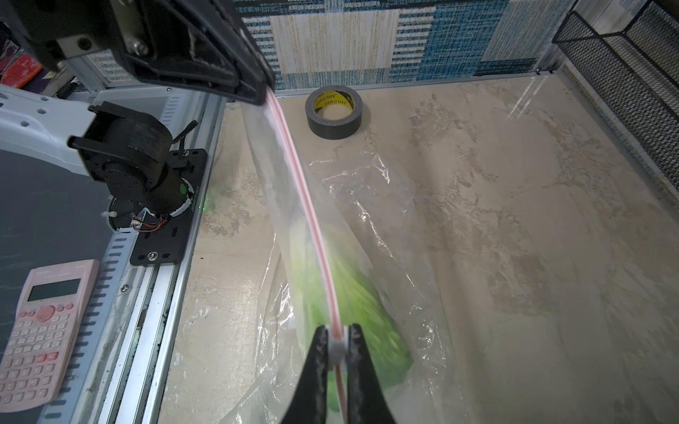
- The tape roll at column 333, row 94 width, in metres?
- 0.102 meters.
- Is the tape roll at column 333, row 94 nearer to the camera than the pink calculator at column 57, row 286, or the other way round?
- The pink calculator.
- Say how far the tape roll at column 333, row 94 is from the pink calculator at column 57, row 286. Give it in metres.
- 0.501 meters.
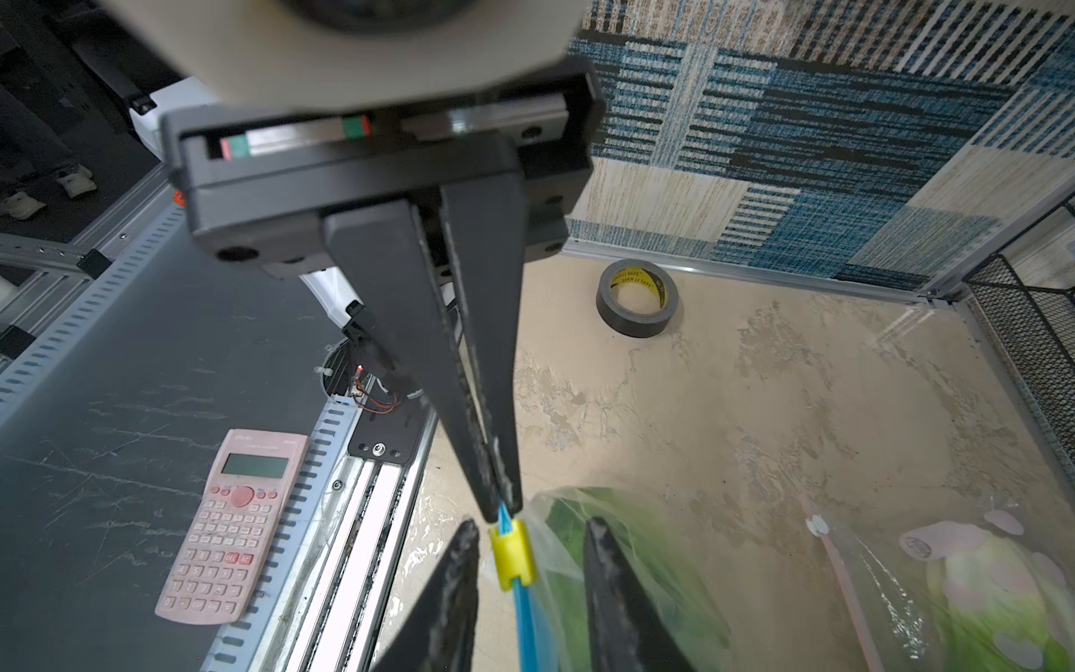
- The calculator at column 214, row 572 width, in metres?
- 0.079 meters.
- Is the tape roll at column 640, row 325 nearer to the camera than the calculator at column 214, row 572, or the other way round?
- The calculator.
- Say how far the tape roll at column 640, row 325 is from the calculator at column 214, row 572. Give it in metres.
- 0.496 meters.
